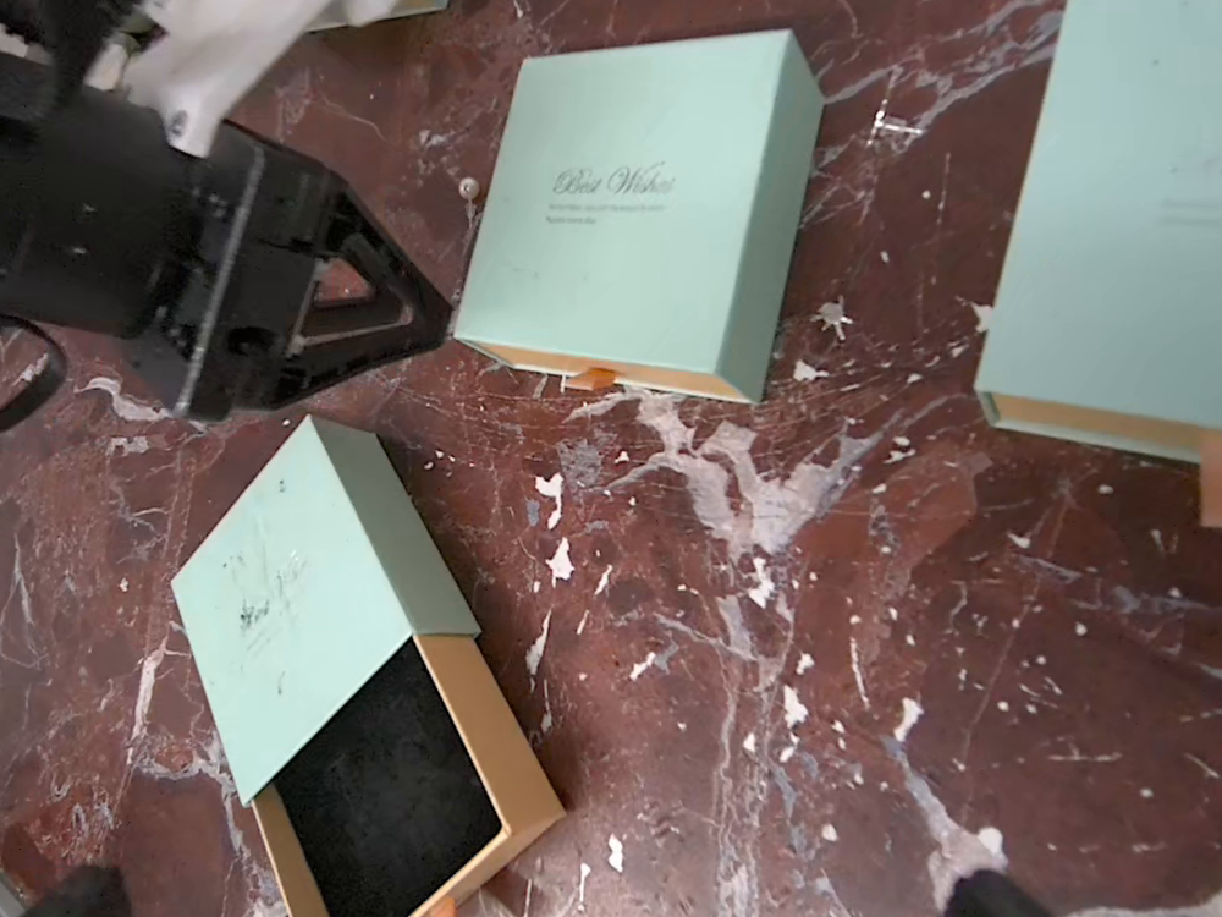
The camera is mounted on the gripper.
- the mint box @ x=394, y=786 - width (cm): 10
- the mint box @ x=394, y=786 size along longest axis (cm): 15
- the mint box @ x=394, y=786 camera range (cm): 27
